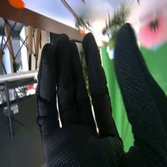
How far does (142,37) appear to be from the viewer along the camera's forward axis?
6.88 inches

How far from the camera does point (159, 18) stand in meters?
0.159

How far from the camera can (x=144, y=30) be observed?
0.173 m

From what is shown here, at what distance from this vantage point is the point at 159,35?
159 mm
